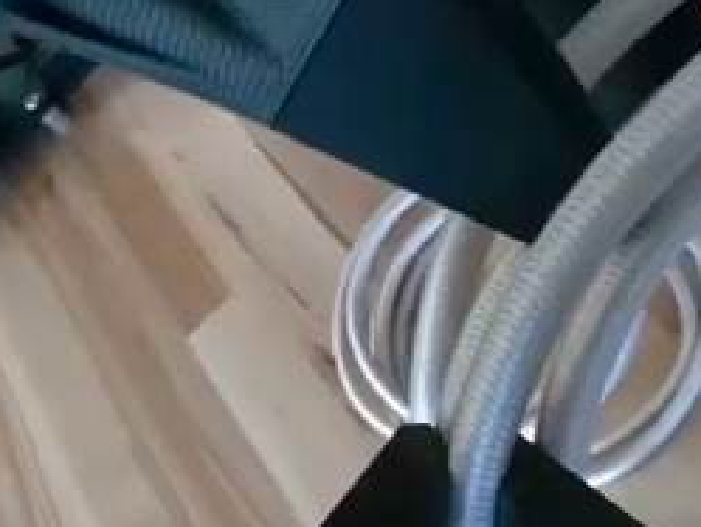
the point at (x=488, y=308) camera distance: 3.8 in
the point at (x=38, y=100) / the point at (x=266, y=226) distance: 7.1 in
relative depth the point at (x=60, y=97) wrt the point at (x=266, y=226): 4.3 in
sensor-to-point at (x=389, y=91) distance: 3.7 in
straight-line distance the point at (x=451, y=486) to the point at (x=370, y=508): 0.4 in
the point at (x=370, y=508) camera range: 3.2 in
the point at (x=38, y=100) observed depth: 21.2 in
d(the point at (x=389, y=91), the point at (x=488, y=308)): 1.0 in
